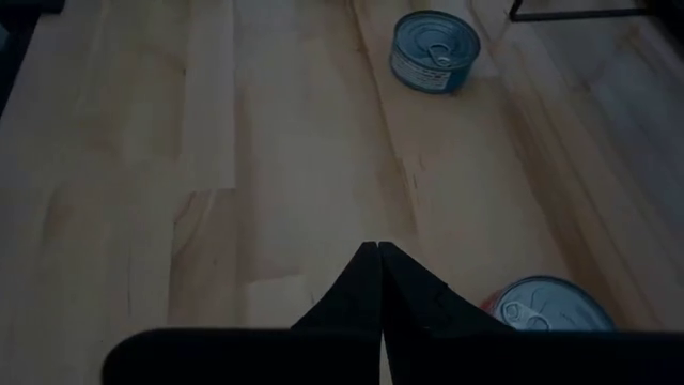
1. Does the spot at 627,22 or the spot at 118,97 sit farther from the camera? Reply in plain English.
Depth comparison of the spot at 627,22 and the spot at 118,97: the farther is the spot at 627,22.
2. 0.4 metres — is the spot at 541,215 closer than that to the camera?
yes
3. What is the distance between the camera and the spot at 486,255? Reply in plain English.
The spot at 486,255 lies at roughly 0.269 metres from the camera.
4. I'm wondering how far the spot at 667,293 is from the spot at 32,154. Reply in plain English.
In the real scene, the spot at 32,154 and the spot at 667,293 are separated by 0.519 metres, point to point.
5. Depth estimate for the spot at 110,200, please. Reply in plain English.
The z-distance from the camera to the spot at 110,200 is 0.269 metres.
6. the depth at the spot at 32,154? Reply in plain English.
From where the picture was taken, the spot at 32,154 is about 0.283 metres away.
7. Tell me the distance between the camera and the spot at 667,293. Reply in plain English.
Along the camera's viewing axis, the spot at 667,293 is 0.264 metres out.
